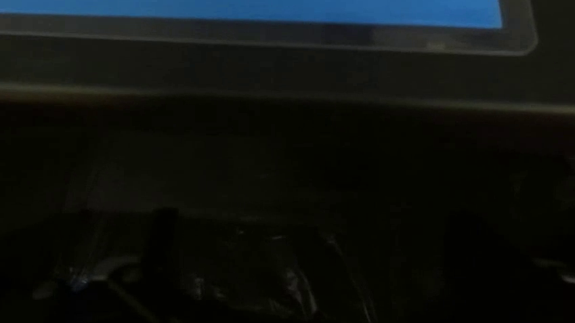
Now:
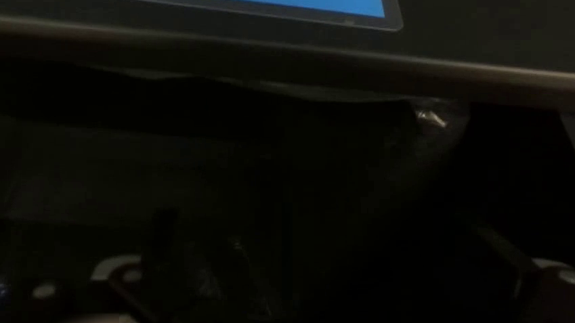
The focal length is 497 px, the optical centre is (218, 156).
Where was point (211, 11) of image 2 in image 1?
[209, 47]
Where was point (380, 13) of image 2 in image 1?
[496, 21]
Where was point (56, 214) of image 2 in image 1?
[135, 204]
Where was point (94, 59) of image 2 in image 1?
[55, 127]
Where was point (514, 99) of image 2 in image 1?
out of view
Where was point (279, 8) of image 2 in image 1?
[317, 30]
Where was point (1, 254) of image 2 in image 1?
[84, 246]
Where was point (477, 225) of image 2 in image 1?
on the gripper
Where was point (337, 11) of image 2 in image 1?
[417, 25]
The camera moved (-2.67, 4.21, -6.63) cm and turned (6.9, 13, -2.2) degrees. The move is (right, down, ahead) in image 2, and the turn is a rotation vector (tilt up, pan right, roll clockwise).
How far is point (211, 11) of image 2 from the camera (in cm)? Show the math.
Match in image 1: (209, 47)
Lens distortion: small
Without the rotation = (209, 47) rotated by (-6.9, -13, 2.2) degrees = (98, 104)
Disparity in x = 98 − 211 = -113 px
Pixels from centre = 98 − 218 = -120 px
Depth = (focal length × move right − pixels from centre × move ahead) ÷ disparity = (497 × (-2.67) − (-120) × (-6.63)) ÷ (-113) = (-1326.99 − 795.6) ÷ (-113) = -2122.59 ÷ (-113) = 18.8 cm
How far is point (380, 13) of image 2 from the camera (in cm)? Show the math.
Match in image 1: (496, 21)
Lens distortion: small
Without the rotation = (496, 21) rotated by (-6.9, -13, 2.2) degrees = (361, 100)
Disparity in y = 100 − 13 = 87 px
Pixels from centre = 100 − 156 = -56 px
Depth = (focal length × move down − pixels from centre × move ahead) ÷ disparity = (497 × 4.21 − (-56) × (-6.63)) ÷ 87 = (2092.37 − 371.28) ÷ 87 = 1721.09 ÷ 87 = 19.8 cm
